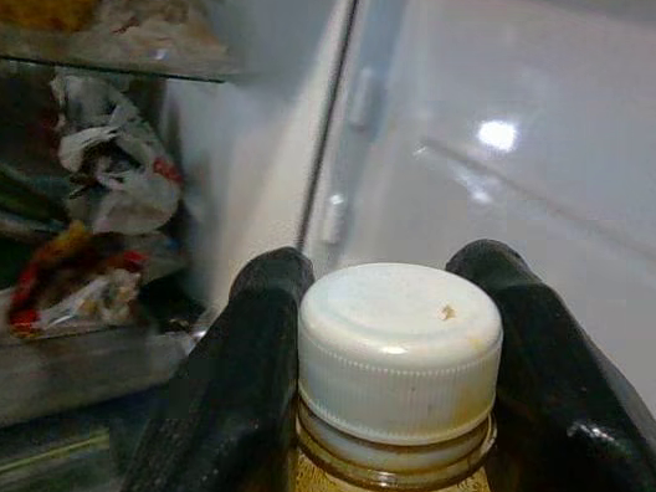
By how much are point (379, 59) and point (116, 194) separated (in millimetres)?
311

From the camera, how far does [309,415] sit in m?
0.066

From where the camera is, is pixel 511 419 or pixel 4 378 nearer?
pixel 511 419

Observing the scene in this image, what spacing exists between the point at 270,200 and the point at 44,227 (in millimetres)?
228

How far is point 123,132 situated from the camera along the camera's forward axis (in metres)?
0.535

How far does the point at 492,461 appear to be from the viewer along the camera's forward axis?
2.65 inches

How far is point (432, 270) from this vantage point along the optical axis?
0.077 metres

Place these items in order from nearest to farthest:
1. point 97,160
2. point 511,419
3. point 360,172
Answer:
point 511,419 < point 360,172 < point 97,160

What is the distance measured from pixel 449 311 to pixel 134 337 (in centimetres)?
52.4

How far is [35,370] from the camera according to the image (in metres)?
0.503

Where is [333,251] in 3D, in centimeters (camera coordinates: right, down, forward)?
(0.4, 0.4, 37.1)

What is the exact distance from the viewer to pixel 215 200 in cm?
52.9

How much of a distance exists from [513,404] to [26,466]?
1.913ft

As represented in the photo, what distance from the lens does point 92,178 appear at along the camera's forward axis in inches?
19.50

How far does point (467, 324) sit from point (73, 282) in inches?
19.51

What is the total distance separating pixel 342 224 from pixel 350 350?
30.0 centimetres

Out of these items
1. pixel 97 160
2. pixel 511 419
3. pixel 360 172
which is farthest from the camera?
pixel 97 160

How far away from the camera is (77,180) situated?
50.3 cm

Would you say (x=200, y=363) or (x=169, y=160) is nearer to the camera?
(x=200, y=363)

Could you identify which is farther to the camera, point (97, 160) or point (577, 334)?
point (97, 160)

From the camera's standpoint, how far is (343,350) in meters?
0.062

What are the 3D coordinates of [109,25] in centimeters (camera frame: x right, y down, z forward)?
(-17.8, -18.0, 41.2)

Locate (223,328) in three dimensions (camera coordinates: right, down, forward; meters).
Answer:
(-0.014, 0.011, 0.068)
